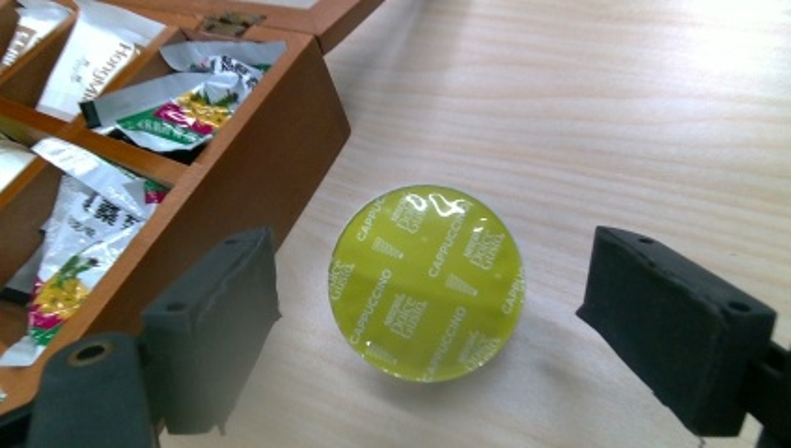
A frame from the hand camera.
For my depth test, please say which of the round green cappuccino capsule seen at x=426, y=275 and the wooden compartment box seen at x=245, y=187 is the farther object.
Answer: The wooden compartment box
